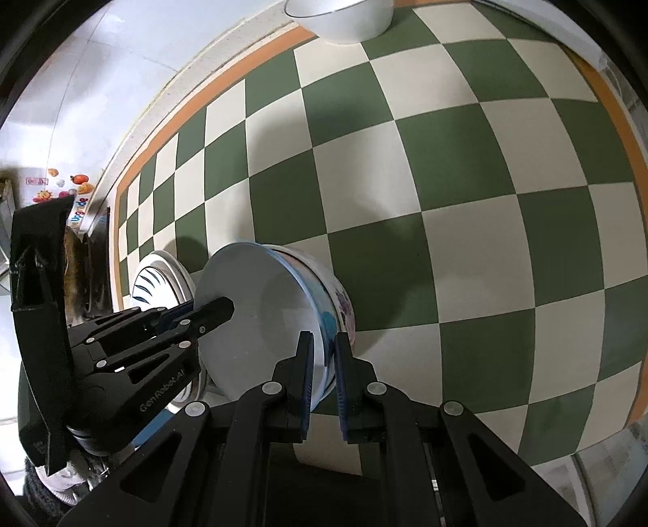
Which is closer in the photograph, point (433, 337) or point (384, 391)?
point (384, 391)

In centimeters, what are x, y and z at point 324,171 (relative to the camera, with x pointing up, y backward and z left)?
(9.0, -20.3, 0.0)

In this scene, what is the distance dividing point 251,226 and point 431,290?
17.8 cm

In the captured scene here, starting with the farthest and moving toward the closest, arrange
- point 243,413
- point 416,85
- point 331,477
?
point 331,477 → point 416,85 → point 243,413

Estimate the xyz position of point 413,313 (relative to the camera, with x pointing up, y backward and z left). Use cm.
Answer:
(-2.8, -17.8, -6.7)

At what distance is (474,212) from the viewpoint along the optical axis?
0.502 ft

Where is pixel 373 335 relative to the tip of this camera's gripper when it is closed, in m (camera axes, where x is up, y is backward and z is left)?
(-0.010, -0.064, -0.038)

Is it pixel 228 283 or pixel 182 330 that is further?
pixel 228 283

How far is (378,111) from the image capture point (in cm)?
17.8

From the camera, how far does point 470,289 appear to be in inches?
6.23

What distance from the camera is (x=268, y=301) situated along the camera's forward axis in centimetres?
18.7

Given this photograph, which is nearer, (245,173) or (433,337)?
(433,337)

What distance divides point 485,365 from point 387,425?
142 mm

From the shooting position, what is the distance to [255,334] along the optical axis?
0.19 metres

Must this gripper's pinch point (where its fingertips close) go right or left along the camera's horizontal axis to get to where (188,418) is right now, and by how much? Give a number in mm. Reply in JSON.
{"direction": "left", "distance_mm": 42}

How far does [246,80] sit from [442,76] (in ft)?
0.79

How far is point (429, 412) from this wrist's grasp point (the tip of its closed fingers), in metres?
0.07

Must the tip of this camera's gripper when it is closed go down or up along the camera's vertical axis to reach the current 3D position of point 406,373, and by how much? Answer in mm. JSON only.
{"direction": "down", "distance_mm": 40}

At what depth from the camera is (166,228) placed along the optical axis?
0.32 meters

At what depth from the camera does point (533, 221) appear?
0.13 m

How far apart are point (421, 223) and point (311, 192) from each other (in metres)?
0.10

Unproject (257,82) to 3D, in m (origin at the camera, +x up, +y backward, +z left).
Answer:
(0.239, -0.234, 0.082)

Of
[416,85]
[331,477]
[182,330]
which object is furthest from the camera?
[331,477]

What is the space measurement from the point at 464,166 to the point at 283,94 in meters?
0.20

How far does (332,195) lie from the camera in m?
0.20

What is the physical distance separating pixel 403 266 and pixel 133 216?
1.675ft

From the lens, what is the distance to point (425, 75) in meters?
0.15
